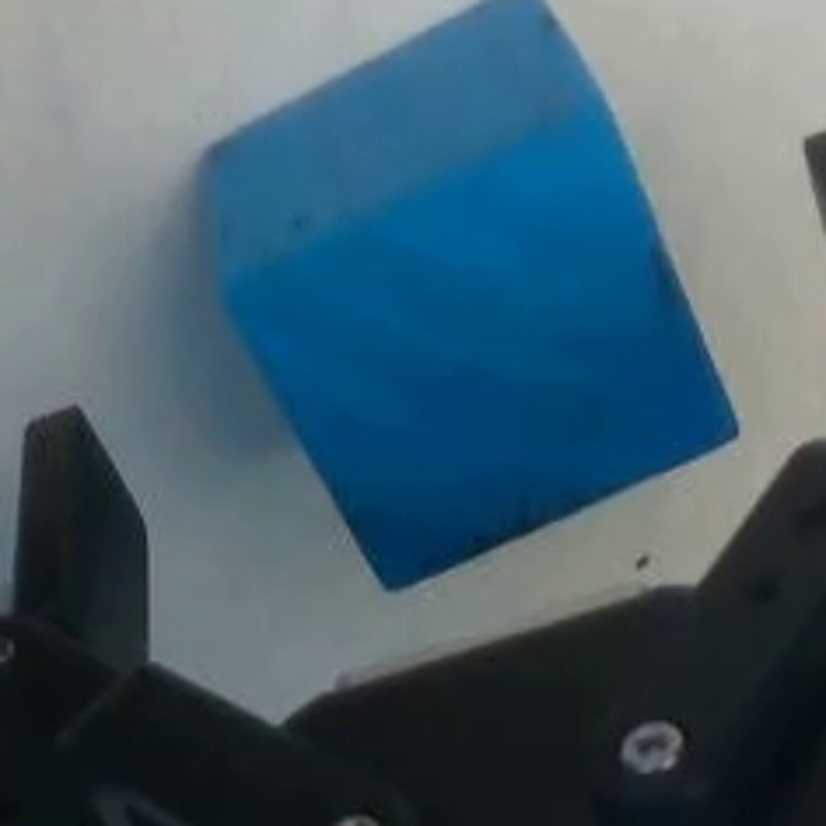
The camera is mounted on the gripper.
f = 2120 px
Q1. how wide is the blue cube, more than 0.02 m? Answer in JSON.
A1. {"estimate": true}

